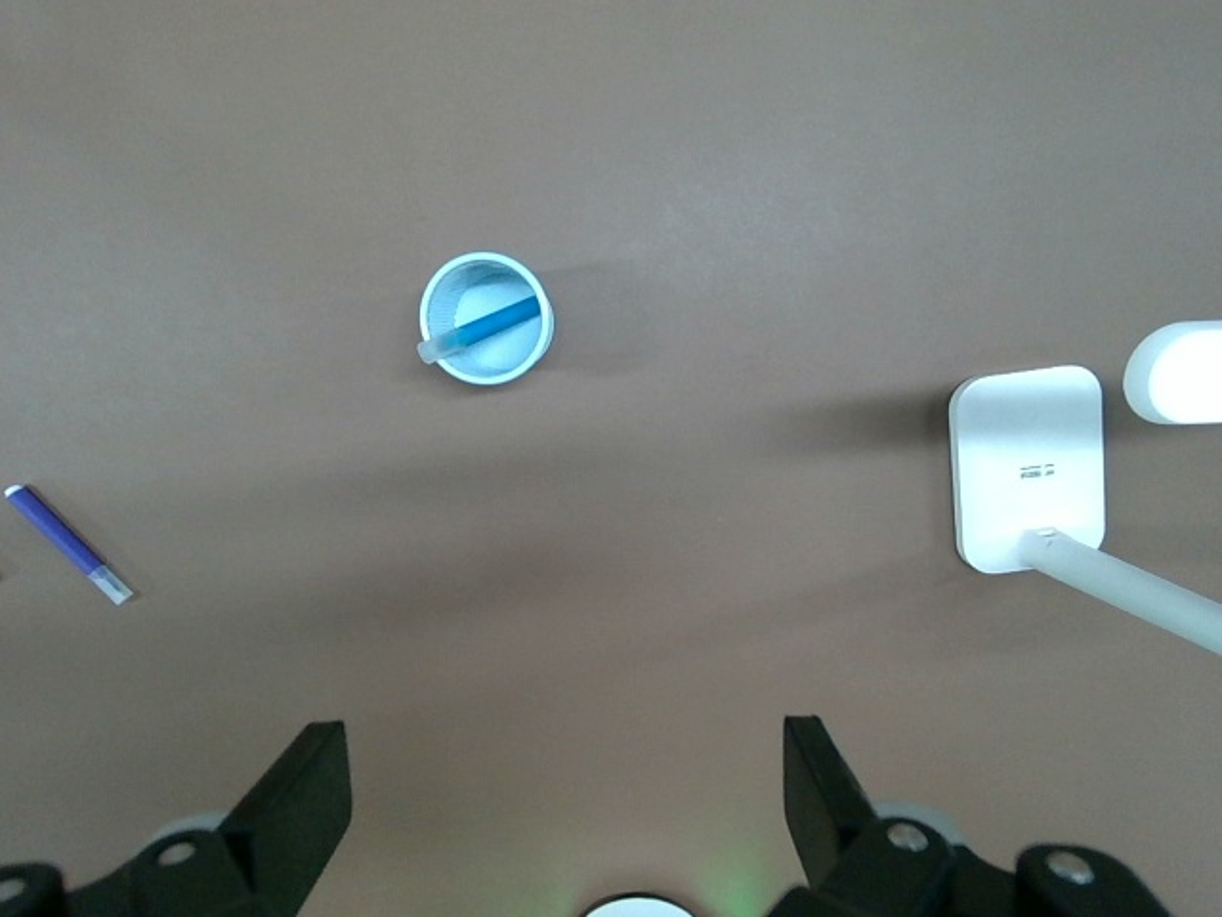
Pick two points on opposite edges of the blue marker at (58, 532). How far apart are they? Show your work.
Actual size ≈ 12.9 cm
Edge pixels: (14, 487), (124, 598)
Size in the image = sqrt((124 - 14)^2 + (598 - 487)^2) = 156 px
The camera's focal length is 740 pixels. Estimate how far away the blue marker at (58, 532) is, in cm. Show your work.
Depth = focal length * actual size / size in the image = 740 * 12.9 / 156 = 61.2 cm
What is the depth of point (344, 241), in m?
0.592
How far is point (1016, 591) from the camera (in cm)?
64.2
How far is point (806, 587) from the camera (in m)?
0.643
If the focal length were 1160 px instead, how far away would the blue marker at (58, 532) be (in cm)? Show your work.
Depth = focal length * actual size / size in the image = 1160 * 12.9 / 156 = 95.9 cm
